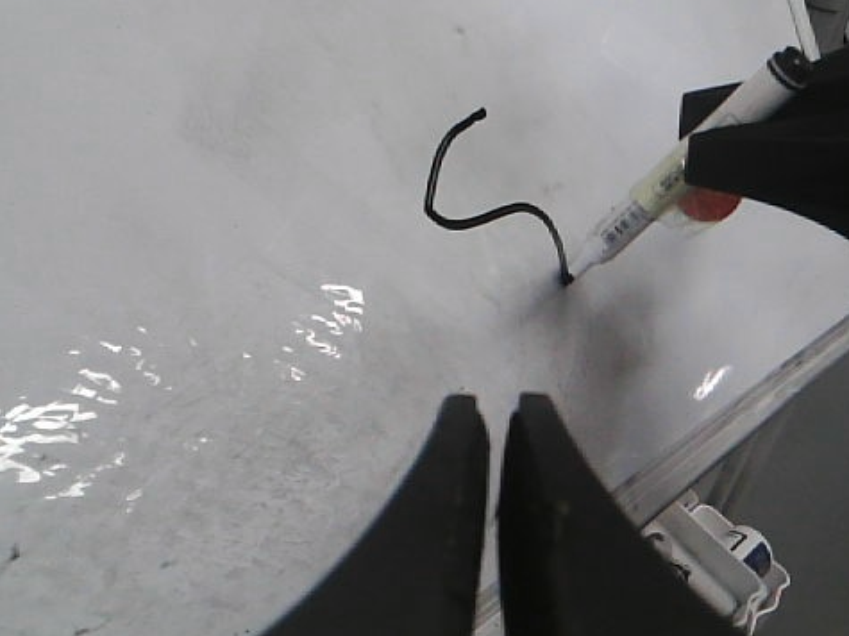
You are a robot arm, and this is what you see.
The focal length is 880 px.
Question: To remove the part of the whiteboard located at 208,322 from the shot by discarding one half, left or right, which half goes? Format: JSON
Answer: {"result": "left"}

Question: Hit the whiteboard located at 208,322 from its right side, as seen in the image: would it move toward the picture's middle? Format: JSON
Answer: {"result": "no"}

